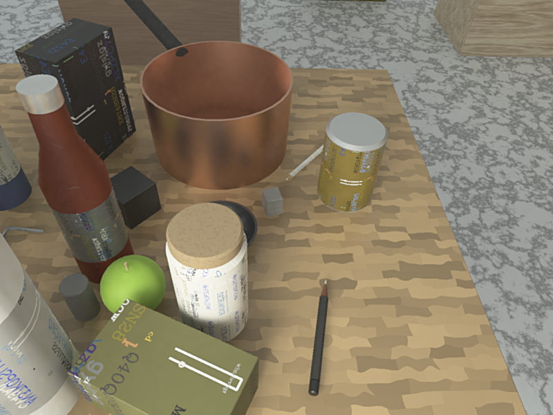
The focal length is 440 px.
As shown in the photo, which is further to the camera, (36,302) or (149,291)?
(149,291)

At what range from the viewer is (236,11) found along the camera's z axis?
1.861 meters

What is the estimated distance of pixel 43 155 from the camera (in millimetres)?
374

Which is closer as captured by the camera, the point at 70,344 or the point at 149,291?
the point at 70,344

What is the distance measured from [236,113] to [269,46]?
1867 mm

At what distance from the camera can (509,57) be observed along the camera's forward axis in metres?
2.449

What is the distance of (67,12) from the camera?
1.838 m

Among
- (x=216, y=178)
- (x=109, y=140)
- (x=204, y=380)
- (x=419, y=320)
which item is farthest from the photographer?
(x=109, y=140)

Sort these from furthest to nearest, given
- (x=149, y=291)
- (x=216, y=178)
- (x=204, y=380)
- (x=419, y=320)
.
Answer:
(x=216, y=178) > (x=419, y=320) > (x=149, y=291) > (x=204, y=380)

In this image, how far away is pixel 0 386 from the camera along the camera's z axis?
1.032 ft

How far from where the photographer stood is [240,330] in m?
0.446

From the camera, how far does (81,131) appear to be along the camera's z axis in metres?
0.568

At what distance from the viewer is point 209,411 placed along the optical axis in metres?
0.337

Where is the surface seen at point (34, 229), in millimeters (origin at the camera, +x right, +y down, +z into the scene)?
(-294, 27, 533)

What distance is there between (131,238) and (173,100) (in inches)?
9.64

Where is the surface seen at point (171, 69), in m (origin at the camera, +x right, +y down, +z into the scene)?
(-0.152, -0.201, 0.641)

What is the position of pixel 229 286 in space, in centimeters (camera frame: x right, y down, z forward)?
(-4.0, 6.8, 37.6)

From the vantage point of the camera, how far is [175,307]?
472 millimetres

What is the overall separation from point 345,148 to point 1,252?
0.351 meters

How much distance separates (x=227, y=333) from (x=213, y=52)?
423 millimetres

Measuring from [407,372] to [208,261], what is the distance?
23.6 cm

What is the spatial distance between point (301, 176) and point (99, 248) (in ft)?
0.952

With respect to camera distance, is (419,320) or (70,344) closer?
(70,344)
